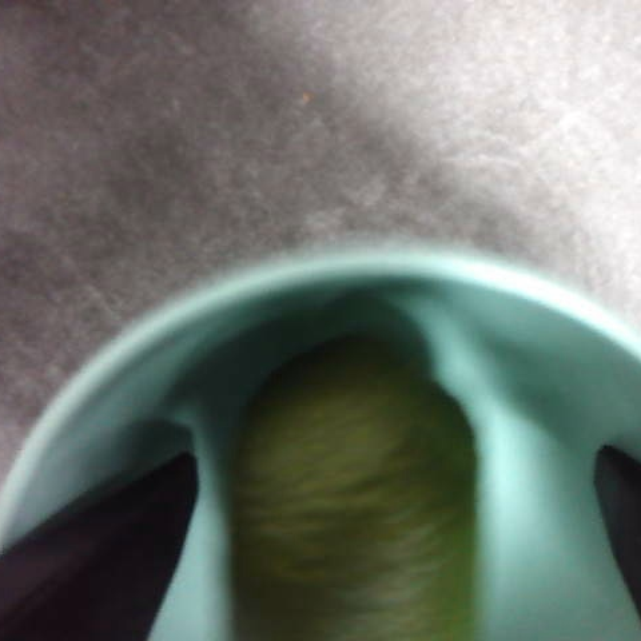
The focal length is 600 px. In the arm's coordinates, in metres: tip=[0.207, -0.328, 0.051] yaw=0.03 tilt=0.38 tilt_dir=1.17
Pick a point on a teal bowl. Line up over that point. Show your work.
Teal bowl: pixel (553, 381)
Going straight down, the gripper lands at: (403, 466)
Error right in the image: about 0.033 m
Error up in the image: about 0.016 m
Image right, in the arm's axes = (cos(yaw), sin(yaw)) = (cos(0.03), sin(0.03)) = (1.000, 0.030)
Image up, in the arm's axes = (-sin(yaw), cos(yaw)) = (-0.030, 1.000)
Move = error right * image right + error up * image up = 0.033 * (1.000, 0.030) + 0.016 * (-0.030, 1.000) = (0.033, 0.017) m
Target = tip + move = (0.207, -0.328) + (0.033, 0.017) = (0.240, -0.311) m
Distance to move = sqrt(0.033^2 + 0.017^2) = 0.037 m
Lined up before the move (within 0.02 m)? 0.037 >= 0.02, so no
